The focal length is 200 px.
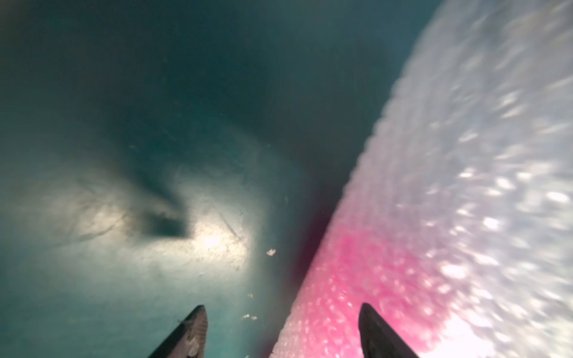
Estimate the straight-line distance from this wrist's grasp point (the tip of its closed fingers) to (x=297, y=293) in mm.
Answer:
95

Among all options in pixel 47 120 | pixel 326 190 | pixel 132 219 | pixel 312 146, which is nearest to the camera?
pixel 47 120

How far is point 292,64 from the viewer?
0.10 m

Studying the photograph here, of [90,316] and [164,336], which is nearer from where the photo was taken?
[90,316]

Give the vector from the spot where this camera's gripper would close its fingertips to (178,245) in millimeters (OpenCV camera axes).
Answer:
(-58, -19, 14)

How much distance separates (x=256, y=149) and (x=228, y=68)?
37mm

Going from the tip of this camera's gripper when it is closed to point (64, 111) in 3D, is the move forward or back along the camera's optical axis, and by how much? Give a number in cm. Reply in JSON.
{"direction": "back", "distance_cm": 2.5}

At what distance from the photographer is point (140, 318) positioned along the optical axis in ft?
0.39

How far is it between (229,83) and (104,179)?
0.211ft

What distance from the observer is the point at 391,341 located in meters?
0.07

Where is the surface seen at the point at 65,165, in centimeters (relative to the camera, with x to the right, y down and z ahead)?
(-8.3, -0.6, 7.6)

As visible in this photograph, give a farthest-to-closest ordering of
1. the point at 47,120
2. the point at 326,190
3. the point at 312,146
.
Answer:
the point at 326,190 > the point at 312,146 > the point at 47,120

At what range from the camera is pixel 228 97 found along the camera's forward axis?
0.09 metres

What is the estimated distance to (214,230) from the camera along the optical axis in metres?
0.12

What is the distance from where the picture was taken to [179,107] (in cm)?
8.4

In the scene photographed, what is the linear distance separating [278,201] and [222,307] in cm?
8.5

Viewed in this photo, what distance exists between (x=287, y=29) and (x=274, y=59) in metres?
0.01

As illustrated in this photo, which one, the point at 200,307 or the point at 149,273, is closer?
the point at 200,307

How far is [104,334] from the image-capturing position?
0.11 m

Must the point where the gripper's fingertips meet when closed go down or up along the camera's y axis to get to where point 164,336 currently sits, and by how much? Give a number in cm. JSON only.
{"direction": "down", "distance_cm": 4.4}

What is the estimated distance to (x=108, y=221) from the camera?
90 millimetres

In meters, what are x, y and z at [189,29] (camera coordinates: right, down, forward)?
(-0.036, -0.055, 0.076)

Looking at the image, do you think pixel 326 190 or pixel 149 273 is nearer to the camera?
pixel 149 273

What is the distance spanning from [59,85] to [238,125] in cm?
6.1

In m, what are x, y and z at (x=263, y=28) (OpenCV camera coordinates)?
(-0.009, -0.063, 0.087)

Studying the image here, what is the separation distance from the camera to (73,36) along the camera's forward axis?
64mm

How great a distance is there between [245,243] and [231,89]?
3.38 inches
